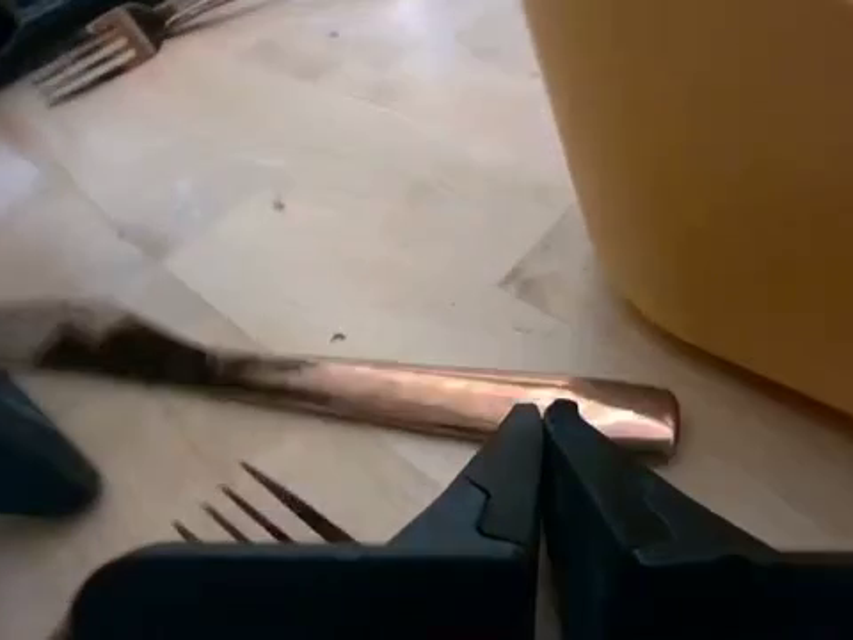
Q1. A curtain drawn across the picture starting from the right side would cover which first, the copper handle seen at <626, 413> or the long handle seen at <397, 395>?
A1. the copper handle

Q2. If this photo were printed on clear film and viewed from the back, would the long handle seen at <397, 395> be on the left or right of the copper handle seen at <626, 413>?
A2. right

